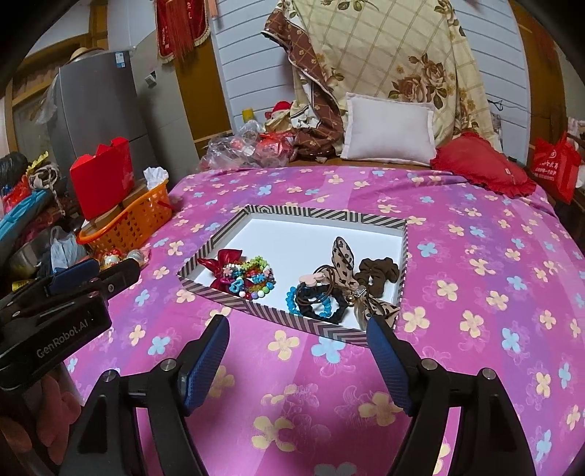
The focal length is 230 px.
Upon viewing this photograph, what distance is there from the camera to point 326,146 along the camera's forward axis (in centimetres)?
85.7

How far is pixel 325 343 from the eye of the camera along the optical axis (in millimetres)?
250

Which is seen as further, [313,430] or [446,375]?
[313,430]

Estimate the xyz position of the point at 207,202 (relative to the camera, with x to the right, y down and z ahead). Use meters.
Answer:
(-0.259, -0.172, 0.624)

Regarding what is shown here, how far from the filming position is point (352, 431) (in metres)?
0.166

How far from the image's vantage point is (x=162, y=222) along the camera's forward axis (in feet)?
1.946

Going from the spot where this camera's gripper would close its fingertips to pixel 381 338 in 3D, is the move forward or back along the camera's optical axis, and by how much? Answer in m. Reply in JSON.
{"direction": "back", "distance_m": 0.031}

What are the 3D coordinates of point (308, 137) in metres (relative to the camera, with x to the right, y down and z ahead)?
(0.063, -0.529, 0.872)

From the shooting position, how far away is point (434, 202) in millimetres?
451

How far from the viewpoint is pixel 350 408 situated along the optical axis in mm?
186

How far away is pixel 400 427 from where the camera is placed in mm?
157

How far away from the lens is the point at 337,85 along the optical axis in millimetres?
806

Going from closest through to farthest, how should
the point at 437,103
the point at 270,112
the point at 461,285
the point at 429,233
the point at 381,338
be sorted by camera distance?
1. the point at 381,338
2. the point at 461,285
3. the point at 429,233
4. the point at 437,103
5. the point at 270,112

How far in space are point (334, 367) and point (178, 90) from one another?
68.19 inches

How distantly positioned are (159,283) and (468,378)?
18.39 inches

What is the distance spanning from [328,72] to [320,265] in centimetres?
95.2

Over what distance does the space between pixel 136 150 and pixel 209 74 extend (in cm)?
64.8

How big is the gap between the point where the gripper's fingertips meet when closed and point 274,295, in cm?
19.3

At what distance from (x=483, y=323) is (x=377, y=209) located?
1.046 feet

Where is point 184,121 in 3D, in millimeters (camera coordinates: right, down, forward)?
(-759, -965, 1212)

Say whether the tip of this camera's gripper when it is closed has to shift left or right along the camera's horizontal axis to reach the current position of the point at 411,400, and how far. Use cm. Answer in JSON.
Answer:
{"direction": "right", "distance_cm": 4.1}

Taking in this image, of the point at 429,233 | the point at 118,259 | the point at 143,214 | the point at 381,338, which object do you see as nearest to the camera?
the point at 381,338

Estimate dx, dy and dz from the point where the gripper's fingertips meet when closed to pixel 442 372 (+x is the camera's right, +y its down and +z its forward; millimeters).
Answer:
(56, 7, -64)

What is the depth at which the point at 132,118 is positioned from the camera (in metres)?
0.927

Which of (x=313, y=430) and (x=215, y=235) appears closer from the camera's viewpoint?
(x=313, y=430)

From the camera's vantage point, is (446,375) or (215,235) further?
(215,235)

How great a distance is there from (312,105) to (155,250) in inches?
34.20
